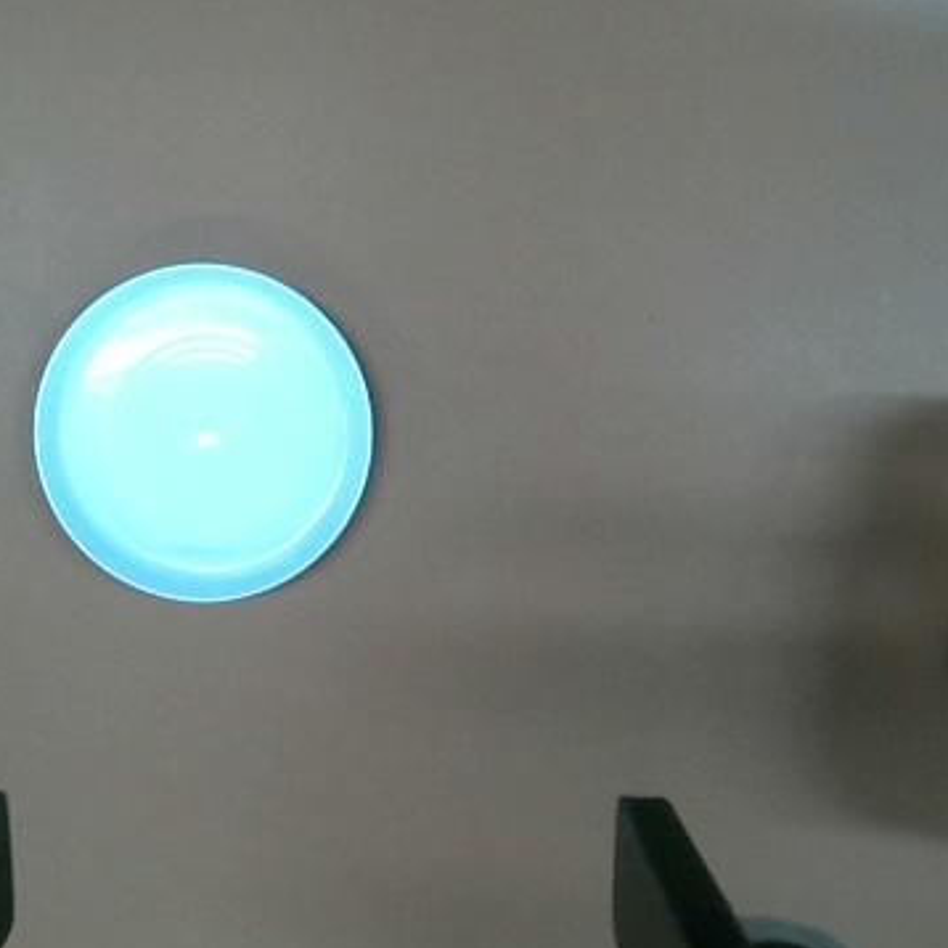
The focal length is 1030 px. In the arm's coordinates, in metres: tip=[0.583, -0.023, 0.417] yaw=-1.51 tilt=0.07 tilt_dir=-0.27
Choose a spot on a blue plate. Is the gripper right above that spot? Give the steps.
Blue plate: pixel (199, 417)
Spot straight below the gripper: (343, 561)
Error right in the picture ≈ -0.078 m
Error up in the picture ≈ 0.084 m
Picture right, in the arm's axes = (cos(yaw), sin(yaw)) = (cos(-1.51), sin(-1.51)) = (0.061, -0.998)
Picture up, in the arm's axes = (-sin(yaw), cos(yaw)) = (0.998, 0.061)
Move = error right × picture right + error up × picture up = -0.078 × (0.061, -0.998) + 0.084 × (0.998, 0.061) = (0.079, 0.083) m
Goal = tip + move = (0.583, -0.023) + (0.079, 0.083) = (0.662, 0.060) m
Length of the move = √(0.079² + 0.083²) = 0.115 m
Lined up (within 0.02 m)? 0.115 ≥ 0.02, so no
